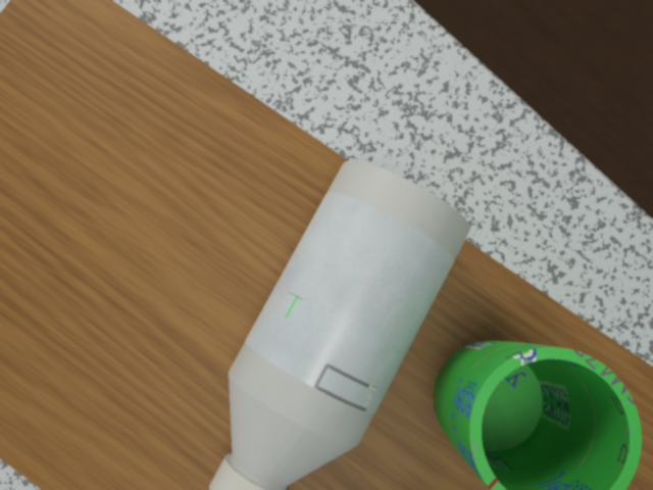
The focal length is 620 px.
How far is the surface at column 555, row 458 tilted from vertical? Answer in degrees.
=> about 1°
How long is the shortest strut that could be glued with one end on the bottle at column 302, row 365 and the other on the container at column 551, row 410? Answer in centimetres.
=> about 2cm
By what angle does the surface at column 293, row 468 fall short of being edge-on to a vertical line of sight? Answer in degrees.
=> about 44°
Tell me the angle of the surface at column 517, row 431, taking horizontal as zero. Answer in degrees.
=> about 0°
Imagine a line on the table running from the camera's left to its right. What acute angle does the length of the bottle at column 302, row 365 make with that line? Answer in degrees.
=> about 62°
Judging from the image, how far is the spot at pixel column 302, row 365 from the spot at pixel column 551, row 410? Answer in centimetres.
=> about 12cm
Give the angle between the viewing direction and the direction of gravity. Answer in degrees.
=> about 6°
